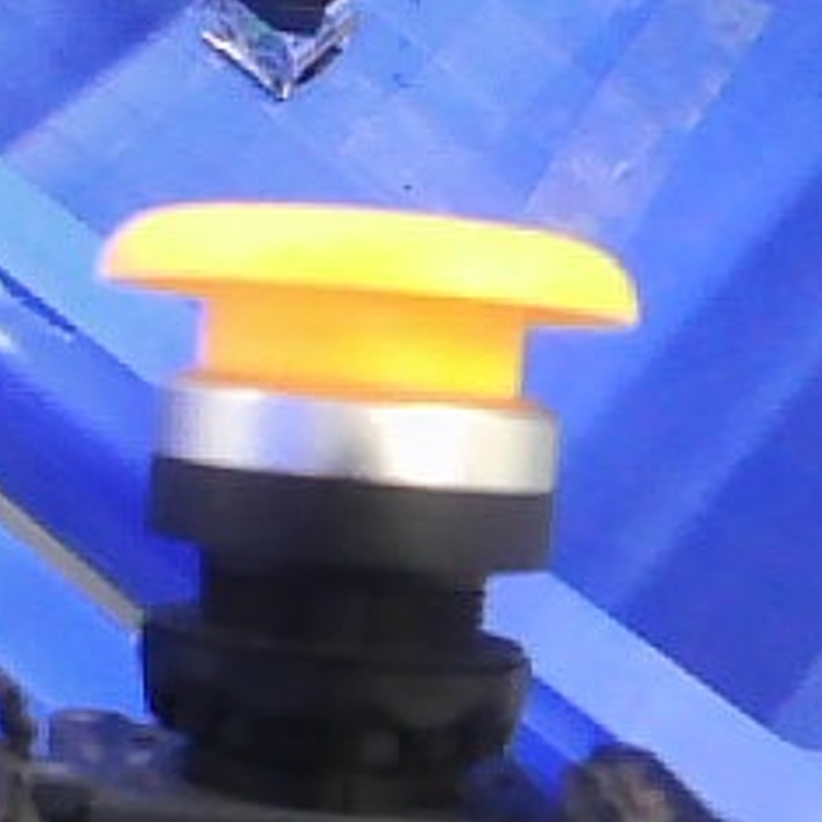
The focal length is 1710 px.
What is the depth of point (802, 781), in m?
0.246
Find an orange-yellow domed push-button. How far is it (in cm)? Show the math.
Position in the image: (337, 302)
Edges: (177, 291), (635, 318)
Size in the image = √((635 − 177)² + (318 − 291)²) = 459 px
Physical size ≈ 2.9 cm
Depth = focal length × physical size / size in the image = 1710 × 2.9 / 459 = 10.8 cm
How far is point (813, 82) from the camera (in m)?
0.519
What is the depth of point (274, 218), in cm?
9.8
